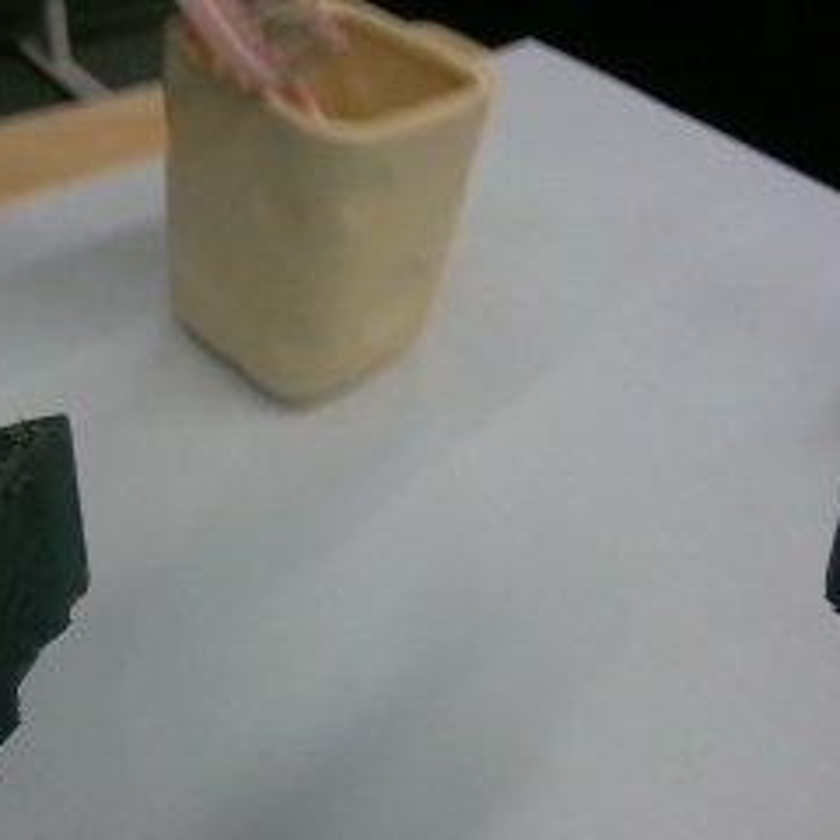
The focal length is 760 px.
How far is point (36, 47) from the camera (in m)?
1.63
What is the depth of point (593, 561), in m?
0.26
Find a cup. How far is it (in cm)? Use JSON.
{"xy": [320, 194], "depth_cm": 21.1}
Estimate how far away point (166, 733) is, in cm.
19.5
